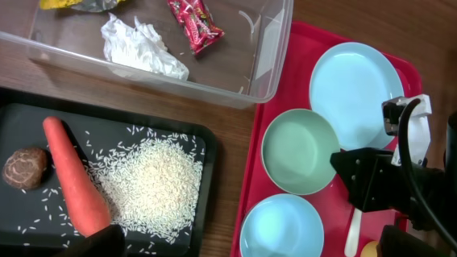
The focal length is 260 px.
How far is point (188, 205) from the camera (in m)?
0.356
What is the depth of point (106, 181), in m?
0.331
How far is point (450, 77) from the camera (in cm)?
51.8
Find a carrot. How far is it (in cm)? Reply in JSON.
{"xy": [88, 209], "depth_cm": 29.3}
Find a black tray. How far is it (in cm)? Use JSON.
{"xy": [23, 108], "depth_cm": 31.2}
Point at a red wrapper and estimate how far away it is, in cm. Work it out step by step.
Pixel: (190, 11)
Edge pixels: (182, 27), (210, 13)
Apparent span = sqrt((210 - 182)^2 + (27 - 13)^2) = 31 px
Physical span ≈ 4.2 cm
Distance = focal length * physical span / apparent span = 260 * 4.2 / 31 = 35.2 cm
